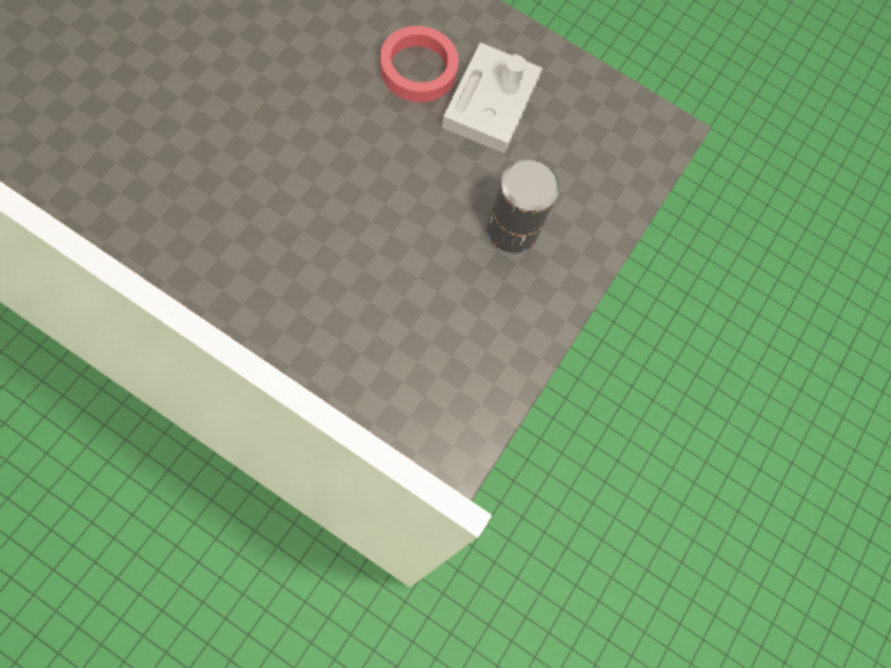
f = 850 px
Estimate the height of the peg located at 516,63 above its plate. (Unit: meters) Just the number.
0.049
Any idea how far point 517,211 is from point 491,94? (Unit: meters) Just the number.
0.228
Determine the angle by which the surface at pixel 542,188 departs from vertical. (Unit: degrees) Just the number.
90
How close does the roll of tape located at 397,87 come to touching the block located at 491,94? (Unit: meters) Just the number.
0.012
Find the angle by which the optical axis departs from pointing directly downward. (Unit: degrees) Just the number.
20
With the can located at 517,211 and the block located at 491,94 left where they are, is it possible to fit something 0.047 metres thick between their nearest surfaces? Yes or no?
yes
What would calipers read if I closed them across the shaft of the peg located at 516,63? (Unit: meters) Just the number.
0.025
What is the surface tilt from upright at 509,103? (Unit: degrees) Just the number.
89
